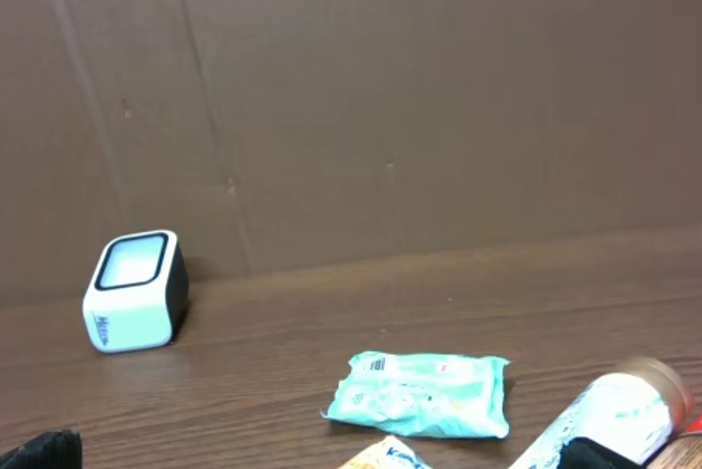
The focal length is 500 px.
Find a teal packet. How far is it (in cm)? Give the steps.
Position in the image: (418, 395)
Edges: (335, 391), (501, 398)
Apparent span = √((501 − 335)² + (398 − 391)²) = 166 px
Physical span ≈ 11.7 cm
Distance = focal length × physical span / apparent span = 500 × 11.7 / 166 = 35.2 cm
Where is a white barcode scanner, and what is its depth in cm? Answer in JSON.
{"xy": [135, 301], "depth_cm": 51.5}
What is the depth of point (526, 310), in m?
0.473
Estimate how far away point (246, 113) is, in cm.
59.1
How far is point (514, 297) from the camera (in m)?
0.498
